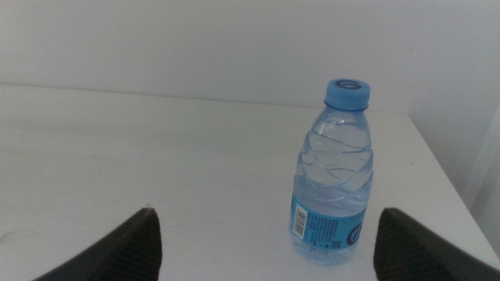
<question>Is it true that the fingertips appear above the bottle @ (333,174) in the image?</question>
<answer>No.</answer>
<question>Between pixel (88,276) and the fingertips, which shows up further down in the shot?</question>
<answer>Pixel (88,276) is further down in the shot.</answer>
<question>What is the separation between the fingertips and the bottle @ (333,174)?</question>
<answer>I'd put it at 158mm.</answer>
